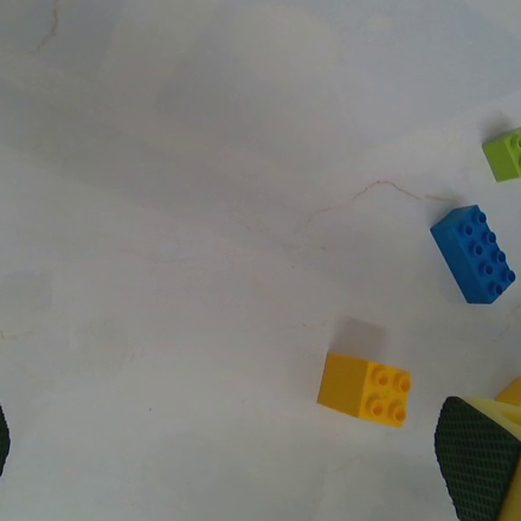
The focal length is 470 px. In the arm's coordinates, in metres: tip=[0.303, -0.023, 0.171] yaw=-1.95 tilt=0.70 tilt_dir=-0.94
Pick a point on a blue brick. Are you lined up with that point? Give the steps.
Blue brick: pixel (467, 242)
Spot straight below the gripper: (97, 352)
Error right in the picture ≈ 0.242 m
Error up in the picture ≈ 0.062 m
Picture right, in the arm's axes = (cos(yaw), sin(yaw)) = (cos(-1.95), sin(-1.95)) = (-0.370, -0.929)
Picture up, in the arm's axes = (-sin(yaw), cos(yaw)) = (0.929, -0.370)
Move = error right × picture right + error up × picture up = 0.242 × (-0.370, -0.929) + 0.062 × (0.929, -0.370) = (-0.032, -0.248) m
Goal = tip + move = (0.303, -0.023) + (-0.032, -0.248) = (0.271, -0.271) m
Length of the move = √((-0.032)² + (-0.248)²) = 0.250 m
Lined up (within 0.02 m)? 0.250 ≥ 0.02, so no
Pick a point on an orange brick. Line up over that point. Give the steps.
Orange brick: pixel (370, 390)
Spot straight below the gripper: (97, 352)
Error right in the picture ≈ 0.139 m
Error up in the picture ≈ -0.024 m
Picture right, in the arm's axes = (cos(yaw), sin(yaw)) = (cos(-1.95), sin(-1.95)) = (-0.370, -0.929)
Picture up, in the arm's axes = (-sin(yaw), cos(yaw)) = (0.929, -0.370)
Move = error right × picture right + error up × picture up = 0.139 × (-0.370, -0.929) + (-0.024) × (0.929, -0.370) = (-0.074, -0.120) m
Goal = tip + move = (0.303, -0.023) + (-0.074, -0.120) = (0.229, -0.143) m
Length of the move = √((-0.074)² + (-0.120)²) = 0.141 m
Lined up before the move (within 0.02 m)? 0.141 ≥ 0.02, so no
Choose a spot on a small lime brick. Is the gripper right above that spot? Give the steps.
Small lime brick: pixel (514, 153)
Spot straight below the gripper: (97, 352)
Error right in the picture ≈ 0.297 m
Error up in the picture ≈ 0.131 m
Picture right, in the arm's axes = (cos(yaw), sin(yaw)) = (cos(-1.95), sin(-1.95)) = (-0.370, -0.929)
Picture up, in the arm's axes = (-sin(yaw), cos(yaw)) = (0.929, -0.370)
Move = error right × picture right + error up × picture up = 0.297 × (-0.370, -0.929) + 0.131 × (0.929, -0.370) = (0.012, -0.324) m
Goal = tip + move = (0.303, -0.023) + (0.012, -0.324) = (0.315, -0.347) m
Length of the move = √(0.012² + (-0.324)²) = 0.324 m
Lined up (within 0.02 m)? 0.324 ≥ 0.02, so no
